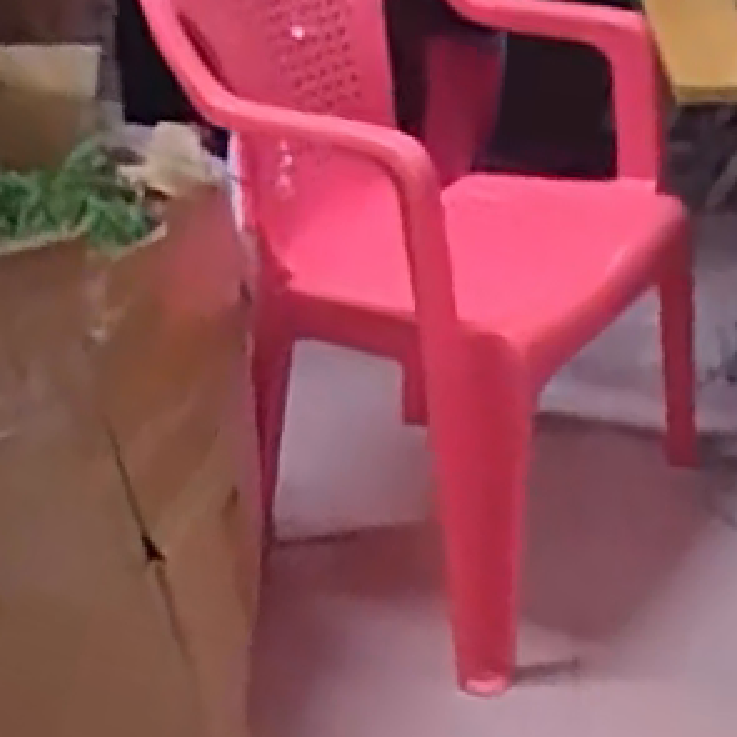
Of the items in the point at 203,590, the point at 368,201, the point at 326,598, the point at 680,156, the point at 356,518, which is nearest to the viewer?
the point at 203,590

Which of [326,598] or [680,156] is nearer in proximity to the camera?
[326,598]

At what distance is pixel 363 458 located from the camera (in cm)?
165.4

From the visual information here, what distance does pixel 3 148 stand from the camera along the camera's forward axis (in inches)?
54.61

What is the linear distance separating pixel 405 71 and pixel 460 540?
0.881 m

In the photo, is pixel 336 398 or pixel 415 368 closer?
pixel 415 368

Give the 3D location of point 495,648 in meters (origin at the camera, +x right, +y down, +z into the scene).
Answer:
(0.112, 0.243, 1.267)

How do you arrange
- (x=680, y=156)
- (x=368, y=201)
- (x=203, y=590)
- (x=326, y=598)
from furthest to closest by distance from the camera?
(x=680, y=156)
(x=326, y=598)
(x=368, y=201)
(x=203, y=590)

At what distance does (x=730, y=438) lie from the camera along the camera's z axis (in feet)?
5.499

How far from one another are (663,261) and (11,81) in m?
0.645

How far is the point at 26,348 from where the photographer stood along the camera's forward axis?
0.909m

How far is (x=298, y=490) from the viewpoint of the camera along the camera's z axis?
1.647 meters

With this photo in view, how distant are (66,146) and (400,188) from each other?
40.0 cm

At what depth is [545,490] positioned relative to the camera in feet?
5.118

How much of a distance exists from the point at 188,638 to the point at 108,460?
0.137 metres

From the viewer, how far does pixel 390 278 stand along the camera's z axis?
1.188 m

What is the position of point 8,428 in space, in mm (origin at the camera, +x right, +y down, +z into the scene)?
(-228, 37, 924)

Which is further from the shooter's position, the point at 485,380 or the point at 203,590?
the point at 485,380

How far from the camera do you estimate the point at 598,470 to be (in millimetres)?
1601

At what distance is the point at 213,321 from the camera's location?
1.259 metres

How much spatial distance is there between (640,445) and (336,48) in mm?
592

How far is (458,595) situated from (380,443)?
389 mm

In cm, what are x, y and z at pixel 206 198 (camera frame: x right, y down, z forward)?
(-13.3, -13.9, 117.0)
